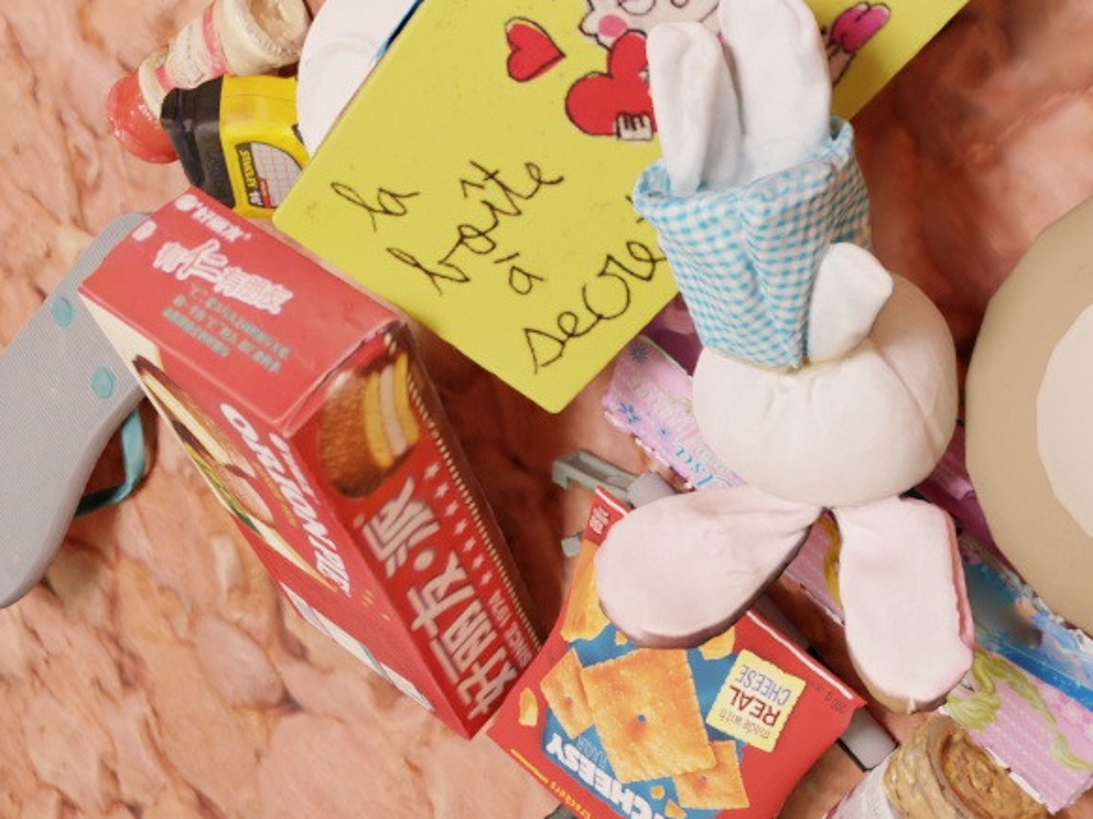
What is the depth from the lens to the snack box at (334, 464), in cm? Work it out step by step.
Edges: (151, 211), (492, 716)
True size across the view ≈ 23.6 cm
Apparent size = √((492 - 151)² + (716 - 211)²) = 609 px
Focal length ≈ 1720 px
Depth = focal length × true size / apparent size = 1720 × 23.6 / 609 = 66.7 cm
